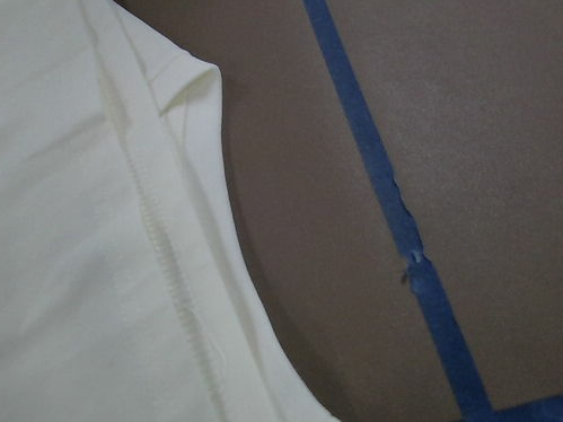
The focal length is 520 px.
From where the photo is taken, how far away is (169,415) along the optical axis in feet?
0.566

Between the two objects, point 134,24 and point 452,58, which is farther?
point 134,24

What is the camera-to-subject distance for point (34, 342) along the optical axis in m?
0.192

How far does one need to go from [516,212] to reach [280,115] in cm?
10.2

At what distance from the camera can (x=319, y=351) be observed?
177 millimetres

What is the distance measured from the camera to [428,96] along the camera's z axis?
0.220 m

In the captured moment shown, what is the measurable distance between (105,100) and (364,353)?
0.164 meters

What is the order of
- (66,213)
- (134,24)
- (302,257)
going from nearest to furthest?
(302,257) → (66,213) → (134,24)

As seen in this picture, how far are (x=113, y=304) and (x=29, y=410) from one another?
45 millimetres

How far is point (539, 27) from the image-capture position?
228mm

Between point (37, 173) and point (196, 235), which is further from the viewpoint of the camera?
point (37, 173)

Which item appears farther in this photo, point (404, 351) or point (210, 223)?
point (210, 223)

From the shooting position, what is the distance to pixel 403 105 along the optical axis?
8.64 inches

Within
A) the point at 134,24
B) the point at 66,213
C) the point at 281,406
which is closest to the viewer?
the point at 281,406

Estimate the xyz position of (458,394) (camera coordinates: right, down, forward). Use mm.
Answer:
(56, 58, 164)

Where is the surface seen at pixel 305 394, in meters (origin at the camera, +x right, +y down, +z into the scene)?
(0.008, 0.059, 0.168)

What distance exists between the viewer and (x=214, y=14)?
0.261 metres

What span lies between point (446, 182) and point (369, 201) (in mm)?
30

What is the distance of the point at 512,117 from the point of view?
209 millimetres

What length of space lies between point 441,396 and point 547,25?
0.545ft

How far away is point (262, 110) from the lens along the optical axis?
0.751ft

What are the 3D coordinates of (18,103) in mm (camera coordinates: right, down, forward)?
(-126, -52, 252)

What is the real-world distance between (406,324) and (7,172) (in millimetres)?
184
